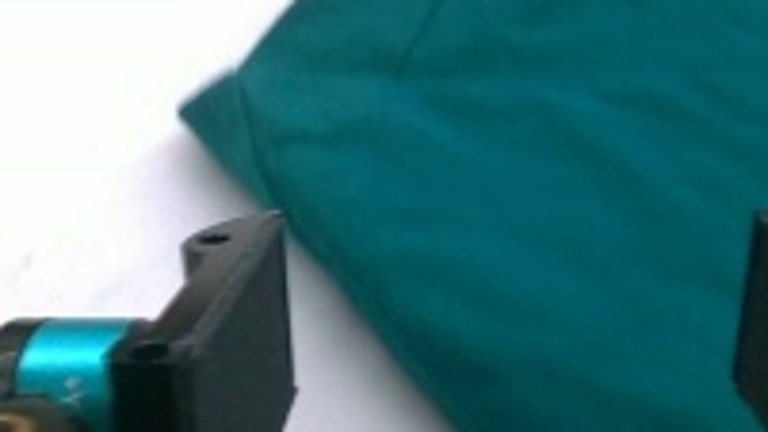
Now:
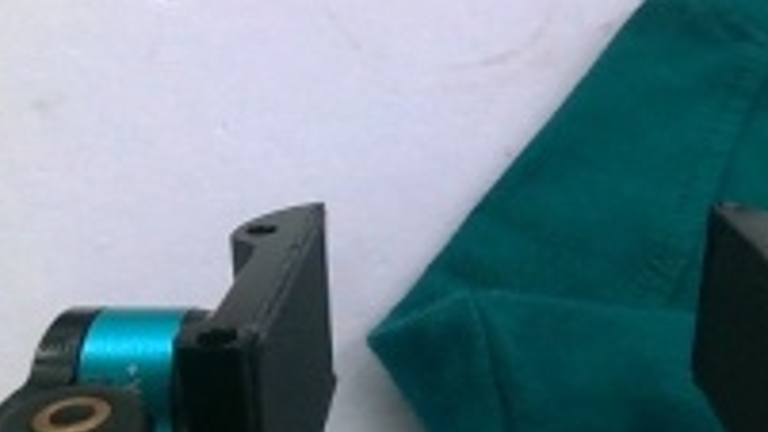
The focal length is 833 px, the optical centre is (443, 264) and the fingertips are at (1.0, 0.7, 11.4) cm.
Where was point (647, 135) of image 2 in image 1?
out of view
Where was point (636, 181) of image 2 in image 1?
[367, 16]
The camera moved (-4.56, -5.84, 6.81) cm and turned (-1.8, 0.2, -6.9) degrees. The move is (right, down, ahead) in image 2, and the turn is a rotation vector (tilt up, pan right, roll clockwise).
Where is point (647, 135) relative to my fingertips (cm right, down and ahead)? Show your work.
In image 1: out of view, so can't triangulate
Depth ~ 15.1 cm
Right of the camera = (x - centre x) * depth / focal length = (647 - 443) * 15.1 / 833 = 3.7 cm
Down from the camera = (y - centre y) * depth / focal length = (135 - 264) * 15.1 / 833 = -2.3 cm
From the fingertips = (right, down, depth) - fingertips = (3.7, -2.3, 15.1) - (1.0, 0.7, 11.4) = (2.7, -3.0, 3.7) cm
Is that point where the fingertips would close? no
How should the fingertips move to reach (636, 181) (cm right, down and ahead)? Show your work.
In image 1: (367, 16)
Lens distortion: small
Corrected for the turn = (367, 16) rotated by (1.8, -0.2, 6.9) degrees = (396, -20)
Disparity in x = 396 - 636 = -240 px
Pixels from centre = 396 - 443 = -47 px
Depth = (focal length * move right - pixels from centre * move ahead) / disparity = (833 * (-4.56) - (-47) * 6.81) / (-240) = (-3798.48 - (-320.07)) / (-240) = -3478.41 / (-240) = 14.5 cm
Right of the camera = (x - centre x) * depth / focal length = (636 - 443) * 14.5 / 833 = 3.4 cm
Down from the camera = (y - centre y) * depth / focal length = (181 - 264) * 14.5 / 833 = -1.4 cm
From the fingertips = (right, down, depth) - fingertips = (3.4, -1.4, 14.5) - (1.0, 0.7, 11.4) = (2.4, -2.1, 3.1) cm
Is that point where the fingertips would close? no
